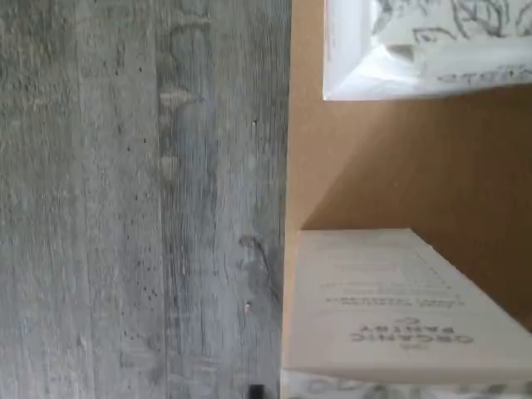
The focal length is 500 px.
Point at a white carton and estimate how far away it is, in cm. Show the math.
Position in the image: (399, 307)
Endpoints: (293, 298), (509, 314)
Size in pixels = √((509 - 293)² + (314 - 298)²) = 217 px
Physical size ≈ 6.4 cm
Depth = focal length × physical size / size in pixels = 500 × 6.4 / 217 = 14.7 cm
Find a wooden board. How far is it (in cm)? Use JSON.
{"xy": [374, 166], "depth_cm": 28.9}
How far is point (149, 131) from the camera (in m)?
0.36
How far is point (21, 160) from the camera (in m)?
0.36
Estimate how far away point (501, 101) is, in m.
0.28
